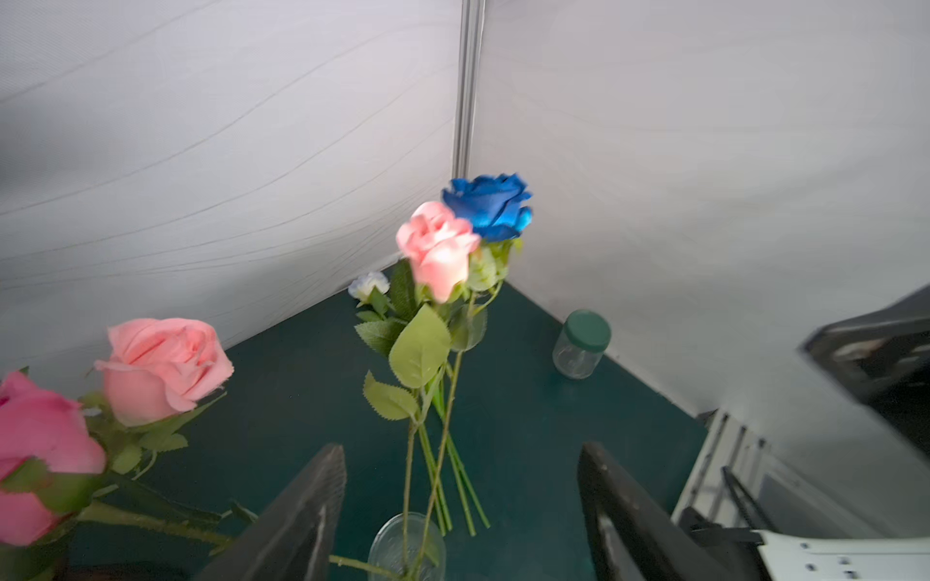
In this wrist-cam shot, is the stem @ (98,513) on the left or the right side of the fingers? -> Left.
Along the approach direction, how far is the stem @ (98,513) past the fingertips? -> Approximately 0.029m.
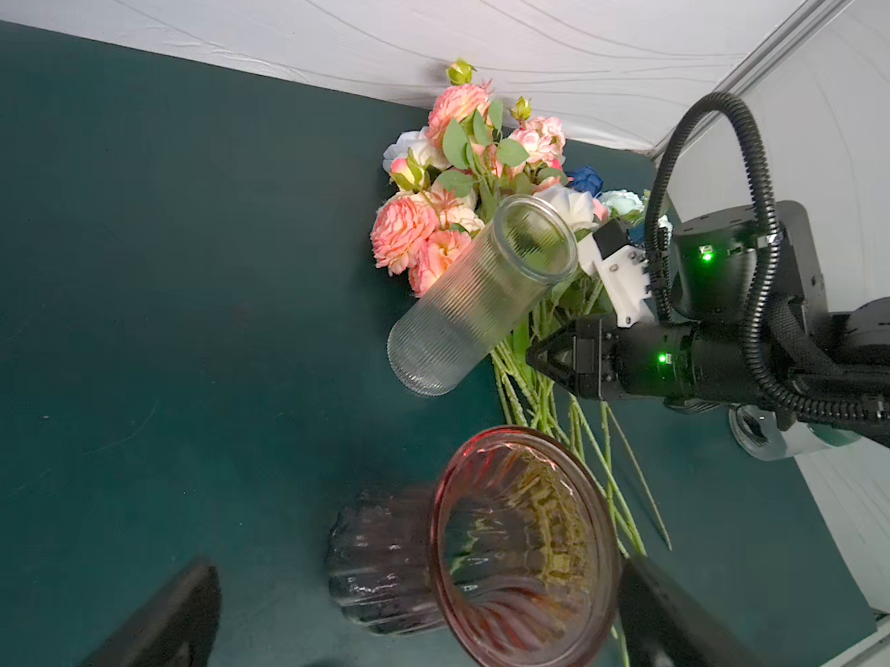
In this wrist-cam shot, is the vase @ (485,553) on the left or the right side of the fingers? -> Right.
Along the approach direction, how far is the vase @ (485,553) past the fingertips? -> Approximately 0.095m.
